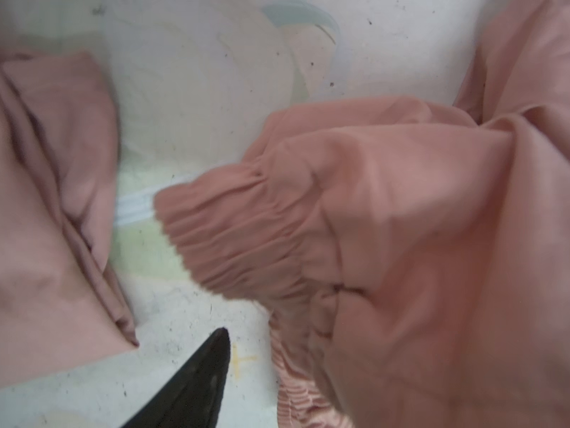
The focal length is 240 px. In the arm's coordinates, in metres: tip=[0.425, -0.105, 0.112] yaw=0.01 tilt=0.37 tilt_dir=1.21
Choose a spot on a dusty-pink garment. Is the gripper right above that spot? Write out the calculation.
Dusty-pink garment: pixel (56, 315)
Where the gripper would land: (295, 258)
Gap right in the image ≈ -0.142 m
Gap up in the image ≈ -0.014 m
Image right, in the arm's axes = (cos(yaw), sin(yaw)) = (cos(0.01), sin(0.01)) = (1.000, 0.010)
Image up, in the arm's axes = (-sin(yaw), cos(yaw)) = (-0.010, 1.000)
Move = gap right × image right + gap up × image up = -0.142 × (1.000, 0.010) + (-0.014) × (-0.010, 1.000) = (-0.142, -0.015) m
Target = tip + move = (0.425, -0.105) + (-0.142, -0.015) = (0.283, -0.120) m
Distance to move = √((-0.142)² + (-0.015)²) = 0.143 m
Lined up (within 0.02 m)? 0.143 ≥ 0.02, so no
